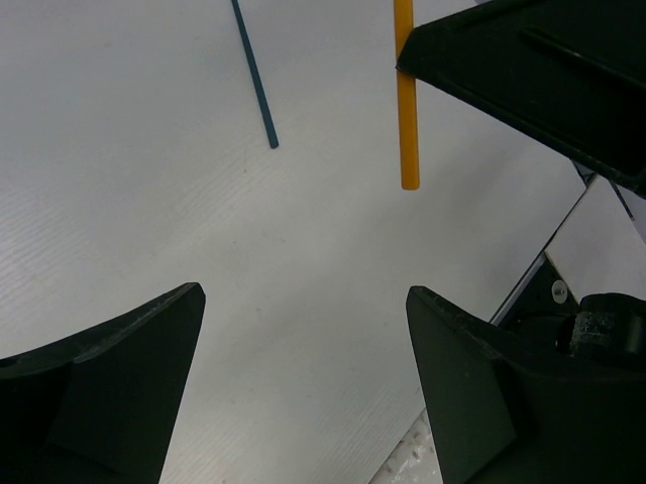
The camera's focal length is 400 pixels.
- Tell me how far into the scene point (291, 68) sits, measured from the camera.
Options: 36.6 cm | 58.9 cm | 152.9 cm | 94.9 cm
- 36.6 cm
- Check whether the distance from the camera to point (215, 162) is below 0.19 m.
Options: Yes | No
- No
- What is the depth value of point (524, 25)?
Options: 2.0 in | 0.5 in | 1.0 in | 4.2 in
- 4.2 in
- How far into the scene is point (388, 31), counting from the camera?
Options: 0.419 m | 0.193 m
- 0.419 m
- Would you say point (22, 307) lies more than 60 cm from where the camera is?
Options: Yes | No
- No
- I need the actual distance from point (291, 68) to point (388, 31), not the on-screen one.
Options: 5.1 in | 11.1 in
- 5.1 in
